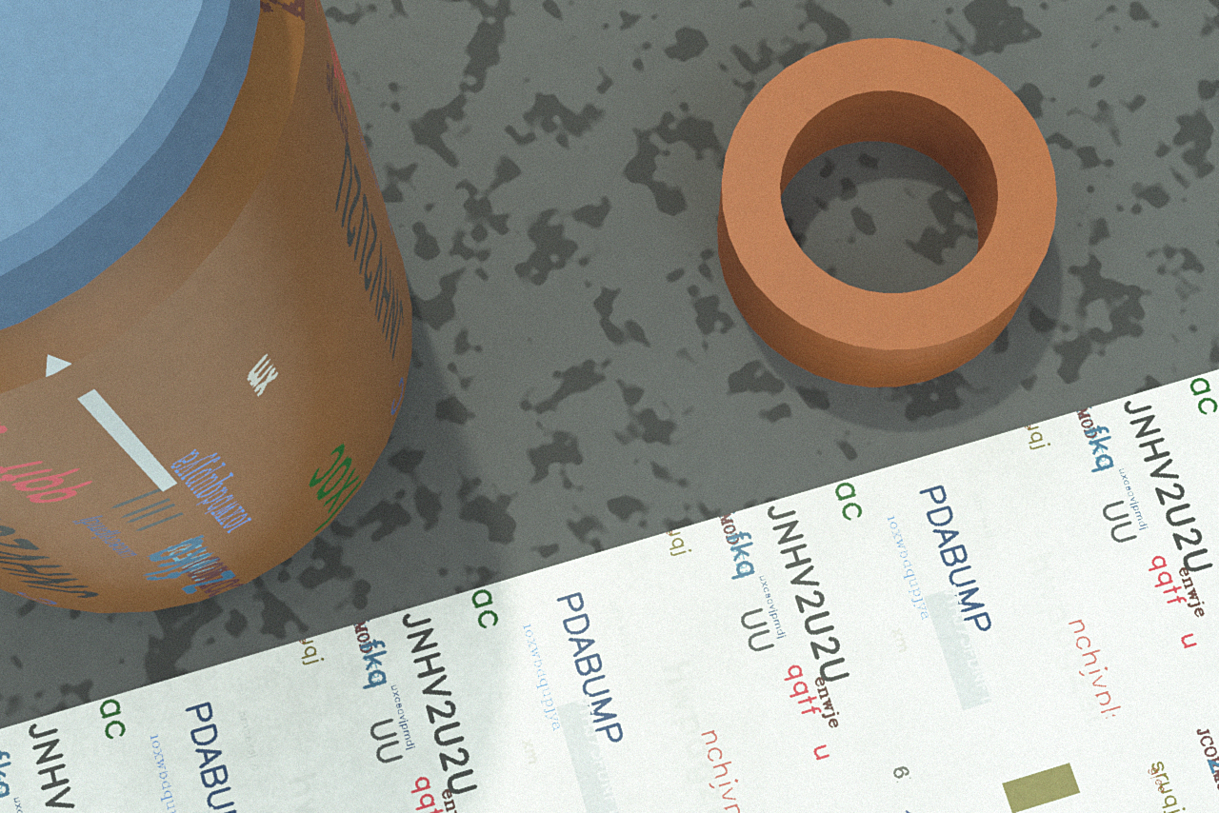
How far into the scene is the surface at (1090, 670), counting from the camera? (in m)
0.31 meters.
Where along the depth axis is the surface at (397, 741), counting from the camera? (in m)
0.31 meters.
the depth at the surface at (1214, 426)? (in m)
0.32 meters.
